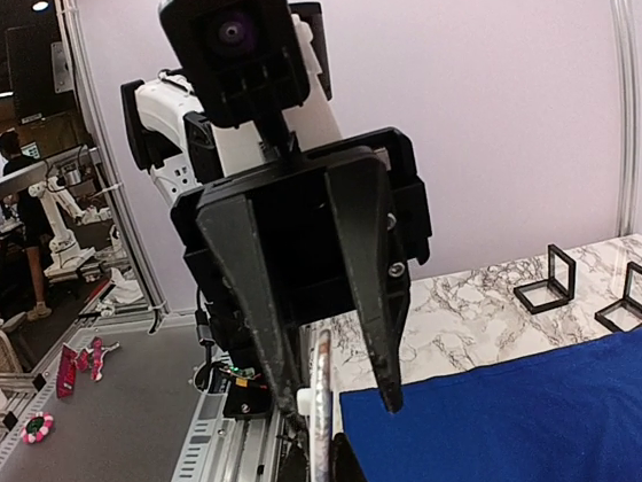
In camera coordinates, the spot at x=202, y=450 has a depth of 17.1 in.
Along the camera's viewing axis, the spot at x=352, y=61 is 23.3 in out.
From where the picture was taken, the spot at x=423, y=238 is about 6.2 in away.
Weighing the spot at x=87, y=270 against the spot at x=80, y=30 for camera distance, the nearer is the spot at x=80, y=30.
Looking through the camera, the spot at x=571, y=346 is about 17.4 in away.
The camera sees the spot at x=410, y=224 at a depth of 6.1 in.
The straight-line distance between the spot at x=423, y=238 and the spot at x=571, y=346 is 17.1 in.
